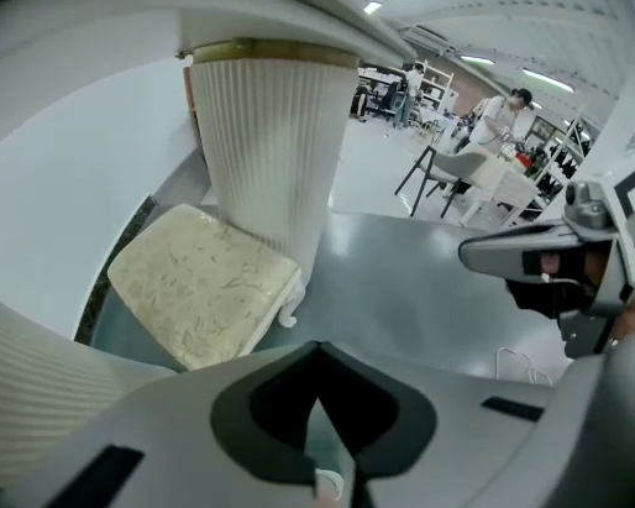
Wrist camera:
<question>Depth-wise, the point at (153, 260) or the point at (155, 309): which comes first?</question>
<answer>The point at (155, 309).</answer>
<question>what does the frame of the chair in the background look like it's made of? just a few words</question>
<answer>dark metal, by the look of it</answer>
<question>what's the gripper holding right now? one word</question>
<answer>nothing</answer>
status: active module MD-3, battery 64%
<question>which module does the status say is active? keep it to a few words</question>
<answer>module MD-3</answer>
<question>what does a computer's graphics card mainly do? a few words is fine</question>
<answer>renders images for the display</answer>
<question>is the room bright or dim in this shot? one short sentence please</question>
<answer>it's brightly lit, with strip lights on the ceiling.</answer>
